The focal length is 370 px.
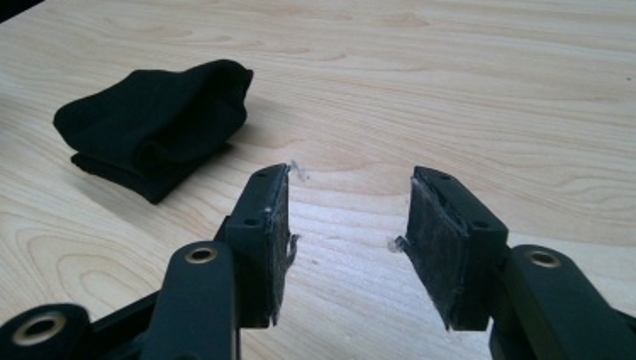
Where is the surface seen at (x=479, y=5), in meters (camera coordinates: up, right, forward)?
(0.145, 0.134, 0.306)

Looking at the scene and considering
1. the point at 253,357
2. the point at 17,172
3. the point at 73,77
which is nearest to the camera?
the point at 253,357

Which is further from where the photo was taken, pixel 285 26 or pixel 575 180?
pixel 285 26

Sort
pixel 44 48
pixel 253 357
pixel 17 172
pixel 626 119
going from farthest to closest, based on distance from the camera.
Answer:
1. pixel 44 48
2. pixel 17 172
3. pixel 626 119
4. pixel 253 357

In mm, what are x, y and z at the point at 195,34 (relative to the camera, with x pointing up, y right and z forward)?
(139, -117, 352)

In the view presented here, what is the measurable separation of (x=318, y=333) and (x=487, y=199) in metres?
0.104

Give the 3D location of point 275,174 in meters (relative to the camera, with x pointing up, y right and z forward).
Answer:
(0.002, -0.012, 0.105)

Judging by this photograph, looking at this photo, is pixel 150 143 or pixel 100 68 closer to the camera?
pixel 150 143

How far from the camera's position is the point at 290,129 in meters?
0.239

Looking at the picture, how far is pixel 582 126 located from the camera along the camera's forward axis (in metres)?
0.203

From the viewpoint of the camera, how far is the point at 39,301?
0.595 ft

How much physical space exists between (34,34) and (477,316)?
0.525 m

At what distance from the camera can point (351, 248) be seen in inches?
6.88

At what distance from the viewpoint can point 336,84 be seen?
264 millimetres

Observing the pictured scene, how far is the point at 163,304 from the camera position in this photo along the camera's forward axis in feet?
0.195

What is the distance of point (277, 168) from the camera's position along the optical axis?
0.109 m

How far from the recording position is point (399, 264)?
166 millimetres

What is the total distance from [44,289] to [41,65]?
0.907ft

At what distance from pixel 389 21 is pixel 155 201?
0.772 ft

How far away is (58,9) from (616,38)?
578mm

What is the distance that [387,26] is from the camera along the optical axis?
0.307 metres
